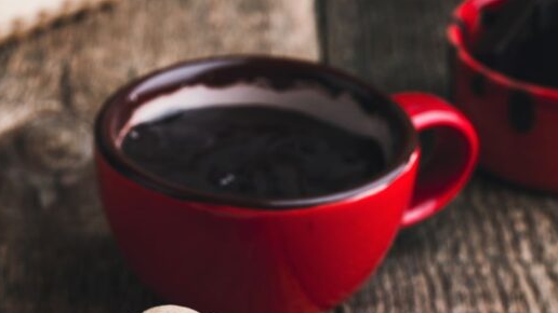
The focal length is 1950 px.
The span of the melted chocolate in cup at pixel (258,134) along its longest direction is 8 cm.
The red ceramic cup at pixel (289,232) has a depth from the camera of 54 cm.
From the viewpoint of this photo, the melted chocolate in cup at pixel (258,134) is 58 cm away.
